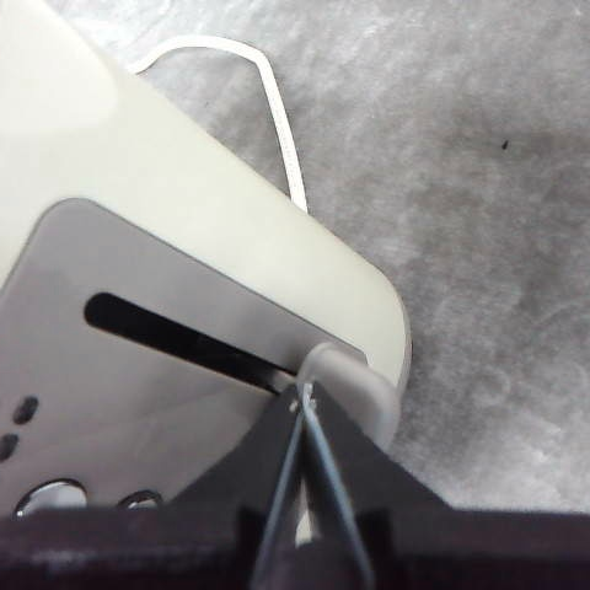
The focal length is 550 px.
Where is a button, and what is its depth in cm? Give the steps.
Pixel: (347, 384)
Edges: (309, 354), (397, 423)
Size in the image = sqrt((397 - 309)^2 + (423 - 354)^2) = 112 px
Actual size ≈ 2.8 cm
Distance = focal length * actual size / size in the image = 550 * 2.8 / 112 = 13.8 cm
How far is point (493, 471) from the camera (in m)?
0.179
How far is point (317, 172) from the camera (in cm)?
27.4
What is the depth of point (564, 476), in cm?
16.6
